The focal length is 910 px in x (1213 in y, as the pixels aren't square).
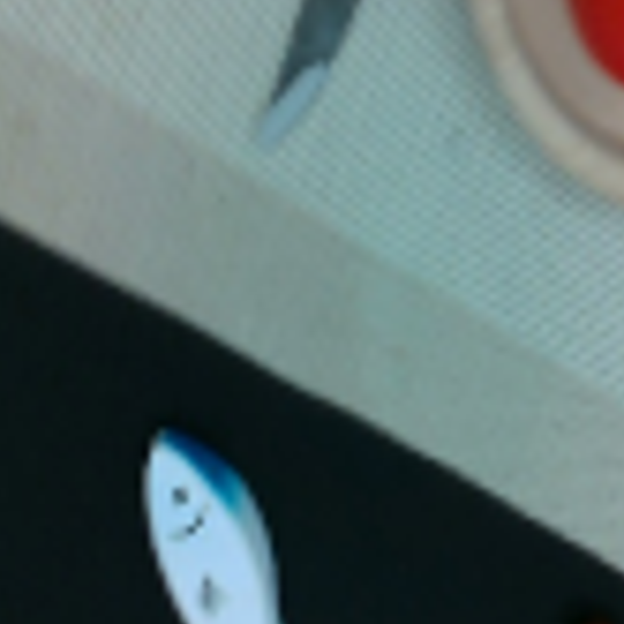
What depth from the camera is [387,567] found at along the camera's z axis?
328 millimetres

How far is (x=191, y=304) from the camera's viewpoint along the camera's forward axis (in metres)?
0.291

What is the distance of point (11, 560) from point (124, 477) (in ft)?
0.158

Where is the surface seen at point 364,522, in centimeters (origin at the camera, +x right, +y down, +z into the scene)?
(1.9, 5.6, 32.1)

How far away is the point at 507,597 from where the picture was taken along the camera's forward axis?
13.11 inches

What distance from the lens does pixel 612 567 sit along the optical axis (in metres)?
0.326

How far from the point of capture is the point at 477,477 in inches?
12.29

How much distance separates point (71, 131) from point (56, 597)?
0.133m

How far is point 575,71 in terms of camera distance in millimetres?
257

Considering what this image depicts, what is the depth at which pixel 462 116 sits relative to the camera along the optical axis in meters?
0.265

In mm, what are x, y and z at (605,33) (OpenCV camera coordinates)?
(75, -53, 230)

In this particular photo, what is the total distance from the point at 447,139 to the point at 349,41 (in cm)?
3.6

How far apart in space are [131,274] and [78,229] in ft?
0.060

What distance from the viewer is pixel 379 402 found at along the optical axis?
11.89 inches

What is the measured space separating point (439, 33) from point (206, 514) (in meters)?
0.141

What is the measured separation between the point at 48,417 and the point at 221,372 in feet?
0.189

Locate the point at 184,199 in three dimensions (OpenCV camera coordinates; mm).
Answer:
(-38, -25, 278)

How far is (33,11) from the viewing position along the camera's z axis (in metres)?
0.254
